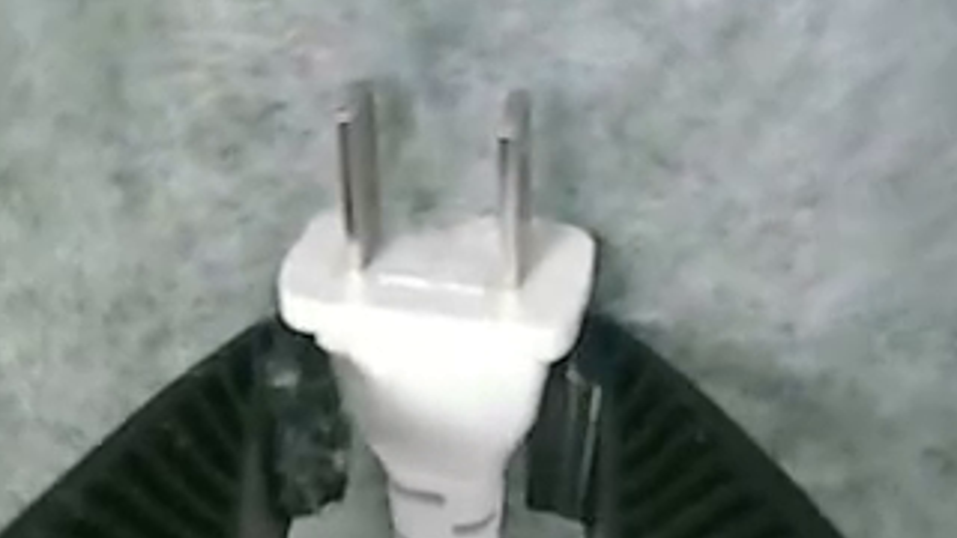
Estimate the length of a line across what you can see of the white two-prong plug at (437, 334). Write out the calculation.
True span ≈ 2.3 cm
Edges: (278, 282), (548, 371)
Apparent span = √((548 − 278)² + (371 − 282)²) = 284 px
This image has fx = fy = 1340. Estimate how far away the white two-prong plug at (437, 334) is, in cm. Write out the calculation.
Depth = focal length × true span ÷ apparent span = 1340 × 2.3 ÷ 284 = 10.9 cm
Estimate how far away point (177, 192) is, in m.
0.111
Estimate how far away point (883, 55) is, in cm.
10.0
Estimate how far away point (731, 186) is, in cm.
10.6
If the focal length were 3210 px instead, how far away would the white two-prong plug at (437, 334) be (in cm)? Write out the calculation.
Depth = focal length × true span ÷ apparent span = 3210 × 2.3 ÷ 284 = 26.0 cm
